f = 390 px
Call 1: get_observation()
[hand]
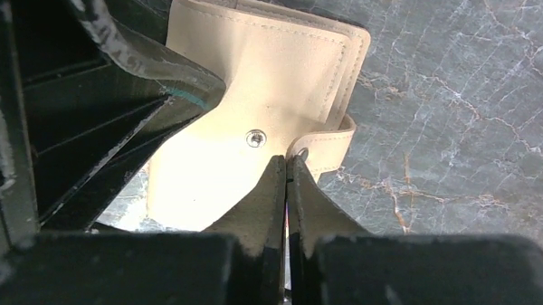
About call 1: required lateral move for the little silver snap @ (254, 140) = Left
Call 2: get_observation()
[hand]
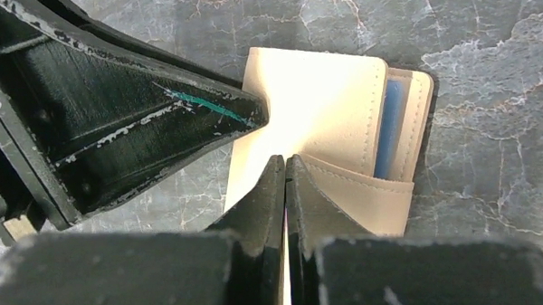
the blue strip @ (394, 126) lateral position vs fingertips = Right 4 centimetres
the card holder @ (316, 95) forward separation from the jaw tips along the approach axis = 2 centimetres
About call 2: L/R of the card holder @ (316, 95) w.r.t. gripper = Right
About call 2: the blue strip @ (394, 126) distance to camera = 14 centimetres
